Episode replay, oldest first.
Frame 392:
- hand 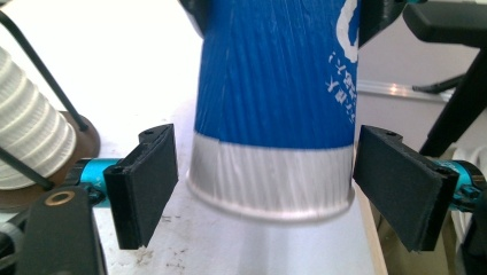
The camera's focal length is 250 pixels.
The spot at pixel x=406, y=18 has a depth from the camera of 348 mm.
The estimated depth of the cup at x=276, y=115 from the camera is 87 mm.
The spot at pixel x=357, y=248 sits 193 mm from the camera.
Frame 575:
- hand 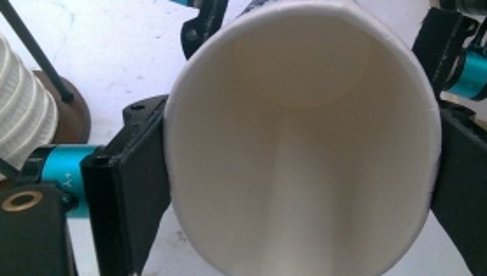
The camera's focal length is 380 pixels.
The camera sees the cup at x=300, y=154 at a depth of 140 mm.
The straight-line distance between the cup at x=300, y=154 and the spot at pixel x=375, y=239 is 50 mm.
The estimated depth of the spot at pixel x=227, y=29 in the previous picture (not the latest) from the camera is 85 mm.
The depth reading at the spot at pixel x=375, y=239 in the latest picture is 96 mm.
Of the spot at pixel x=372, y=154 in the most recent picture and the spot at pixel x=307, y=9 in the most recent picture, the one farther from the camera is the spot at pixel x=372, y=154 in the most recent picture.
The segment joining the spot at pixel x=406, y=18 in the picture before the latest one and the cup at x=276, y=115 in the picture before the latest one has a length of 376 mm.
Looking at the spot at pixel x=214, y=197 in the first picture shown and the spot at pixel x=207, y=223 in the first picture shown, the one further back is the spot at pixel x=207, y=223 in the first picture shown.
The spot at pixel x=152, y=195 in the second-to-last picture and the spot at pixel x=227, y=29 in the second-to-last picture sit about 61 mm from each other.
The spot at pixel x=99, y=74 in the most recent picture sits 294 mm from the camera.
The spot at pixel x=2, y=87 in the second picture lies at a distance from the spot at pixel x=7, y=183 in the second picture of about 65 mm.
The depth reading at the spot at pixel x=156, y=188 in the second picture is 87 mm.
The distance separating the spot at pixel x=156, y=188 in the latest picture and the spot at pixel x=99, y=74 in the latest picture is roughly 234 mm.
